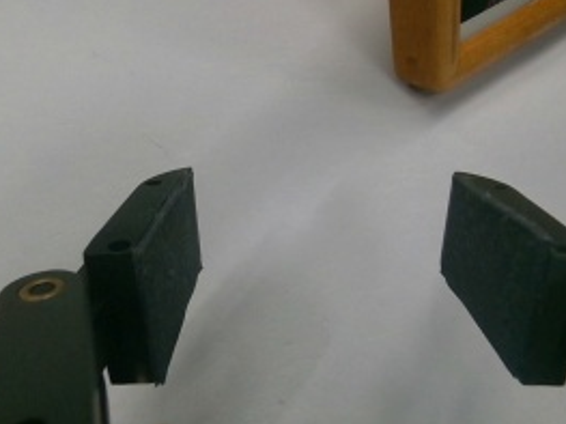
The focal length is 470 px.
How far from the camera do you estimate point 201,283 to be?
0.132 metres

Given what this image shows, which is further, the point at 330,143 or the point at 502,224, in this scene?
the point at 330,143

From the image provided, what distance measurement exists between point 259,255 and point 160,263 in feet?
0.185

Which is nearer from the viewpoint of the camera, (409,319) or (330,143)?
(409,319)

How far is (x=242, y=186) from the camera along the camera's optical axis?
15.0cm

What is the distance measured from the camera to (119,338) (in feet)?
0.256

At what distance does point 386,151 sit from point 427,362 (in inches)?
2.79

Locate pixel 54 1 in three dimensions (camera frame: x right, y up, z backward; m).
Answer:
(-0.091, 0.084, -0.187)

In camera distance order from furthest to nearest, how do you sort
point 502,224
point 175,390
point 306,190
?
point 306,190 → point 175,390 → point 502,224

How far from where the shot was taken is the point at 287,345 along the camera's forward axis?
0.125 m

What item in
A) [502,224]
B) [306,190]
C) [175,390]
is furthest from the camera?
[306,190]

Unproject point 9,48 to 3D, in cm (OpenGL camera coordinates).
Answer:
(-10.0, 6.0, -17.3)

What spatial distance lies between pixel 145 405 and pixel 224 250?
4.6 cm

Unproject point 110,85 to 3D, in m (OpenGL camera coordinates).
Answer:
(-0.061, 0.045, -0.167)

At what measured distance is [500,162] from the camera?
16.0 cm

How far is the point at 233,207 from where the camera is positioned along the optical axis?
0.145 m

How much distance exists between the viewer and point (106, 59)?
0.569 ft

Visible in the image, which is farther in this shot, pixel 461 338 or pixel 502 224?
pixel 461 338

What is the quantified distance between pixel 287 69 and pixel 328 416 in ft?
0.398

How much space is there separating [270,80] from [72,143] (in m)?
0.072

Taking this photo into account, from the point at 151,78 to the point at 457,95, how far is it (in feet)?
0.372

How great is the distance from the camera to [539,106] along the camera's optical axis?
17.5 cm

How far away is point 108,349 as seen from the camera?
0.258 feet
